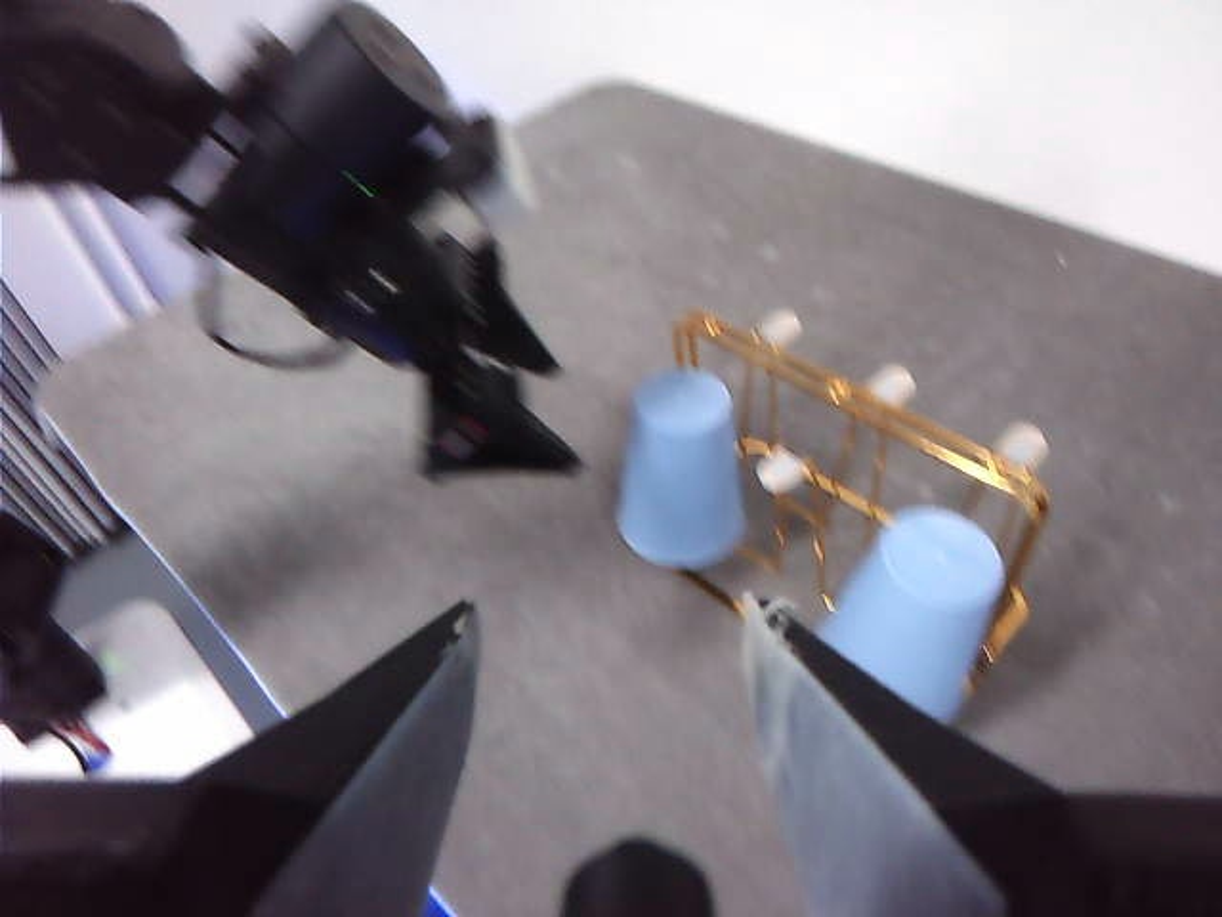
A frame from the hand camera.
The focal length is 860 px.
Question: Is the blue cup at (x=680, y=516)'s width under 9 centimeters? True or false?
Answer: true

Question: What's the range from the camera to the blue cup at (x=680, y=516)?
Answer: Around 0.507 meters.

